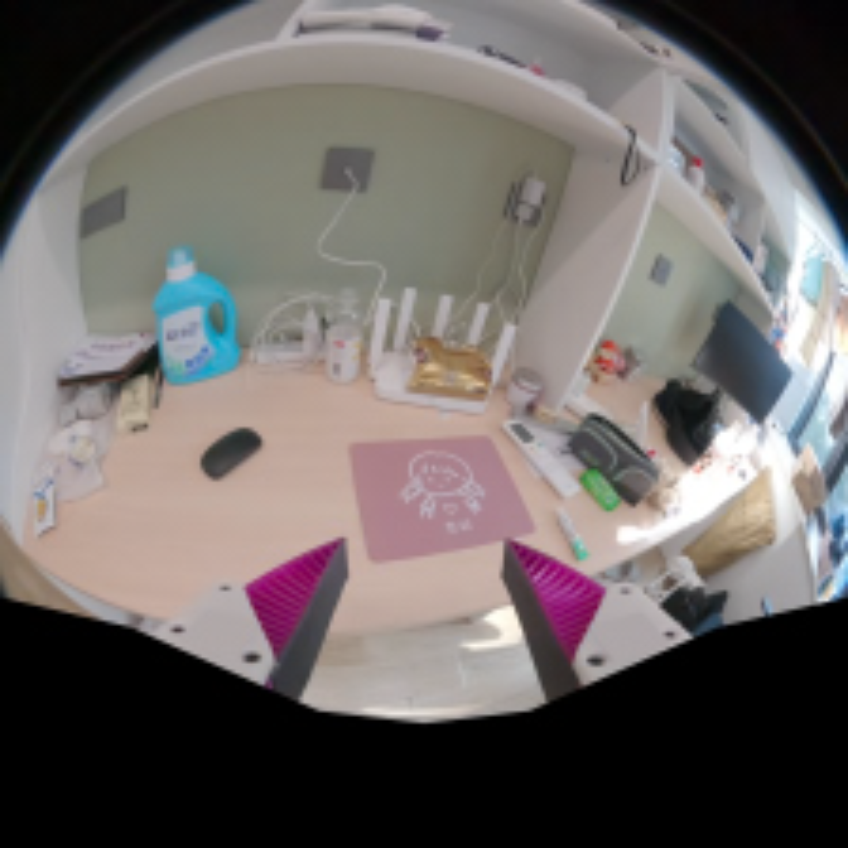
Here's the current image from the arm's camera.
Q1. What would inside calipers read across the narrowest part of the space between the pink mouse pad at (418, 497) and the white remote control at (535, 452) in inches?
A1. 1.5

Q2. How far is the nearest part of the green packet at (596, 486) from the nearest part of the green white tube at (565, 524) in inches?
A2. 3.7

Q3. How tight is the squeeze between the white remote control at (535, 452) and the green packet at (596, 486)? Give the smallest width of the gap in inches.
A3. 0.6

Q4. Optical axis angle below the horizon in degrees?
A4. 42

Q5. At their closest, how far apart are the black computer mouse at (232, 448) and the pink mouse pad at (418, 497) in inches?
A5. 6.0

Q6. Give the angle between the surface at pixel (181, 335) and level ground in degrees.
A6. 86

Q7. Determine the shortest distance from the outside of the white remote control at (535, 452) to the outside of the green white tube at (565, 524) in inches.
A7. 1.6

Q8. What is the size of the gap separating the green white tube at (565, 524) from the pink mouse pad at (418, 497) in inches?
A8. 2.0

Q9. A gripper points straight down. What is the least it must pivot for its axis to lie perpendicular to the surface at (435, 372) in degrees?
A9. 47

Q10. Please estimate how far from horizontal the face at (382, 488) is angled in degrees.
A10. 2

